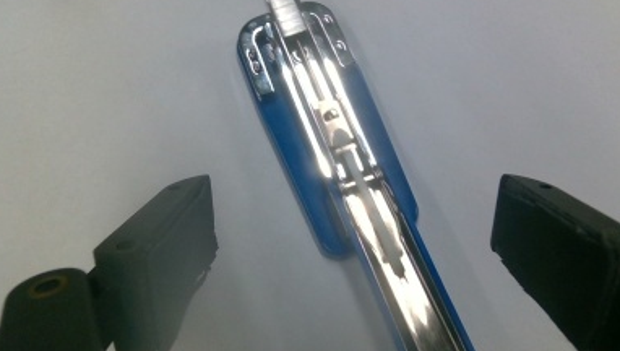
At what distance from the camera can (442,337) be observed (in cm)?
12.2

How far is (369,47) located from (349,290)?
0.430 ft

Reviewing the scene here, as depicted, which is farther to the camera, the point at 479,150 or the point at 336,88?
the point at 479,150

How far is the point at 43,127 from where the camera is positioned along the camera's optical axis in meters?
0.193

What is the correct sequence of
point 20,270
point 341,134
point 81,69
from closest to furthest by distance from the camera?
1. point 341,134
2. point 20,270
3. point 81,69

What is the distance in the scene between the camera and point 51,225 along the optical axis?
0.176 meters

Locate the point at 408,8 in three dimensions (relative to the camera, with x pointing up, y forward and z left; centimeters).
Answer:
(9.9, 20.5, -5.8)

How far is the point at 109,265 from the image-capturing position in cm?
6.5

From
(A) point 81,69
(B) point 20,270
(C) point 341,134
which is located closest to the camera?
(C) point 341,134

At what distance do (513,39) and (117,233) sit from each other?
0.712ft

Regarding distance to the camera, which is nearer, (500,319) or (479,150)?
(500,319)

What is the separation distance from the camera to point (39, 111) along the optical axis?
0.642ft

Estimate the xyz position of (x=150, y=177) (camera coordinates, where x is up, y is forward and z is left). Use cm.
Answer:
(-0.1, 18.1, 8.1)

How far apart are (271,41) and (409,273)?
128mm

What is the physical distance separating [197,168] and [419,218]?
11.3 cm

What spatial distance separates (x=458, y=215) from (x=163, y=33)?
19.2 cm

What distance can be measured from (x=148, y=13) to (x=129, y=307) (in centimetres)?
19.9

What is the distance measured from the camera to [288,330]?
157 mm

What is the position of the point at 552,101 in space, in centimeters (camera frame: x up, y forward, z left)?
(3.9, 18.3, -13.0)

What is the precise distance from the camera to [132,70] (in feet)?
0.659

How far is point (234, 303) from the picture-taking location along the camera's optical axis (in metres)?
0.161

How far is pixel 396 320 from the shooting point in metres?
0.126

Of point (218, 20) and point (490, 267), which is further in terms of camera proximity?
point (218, 20)
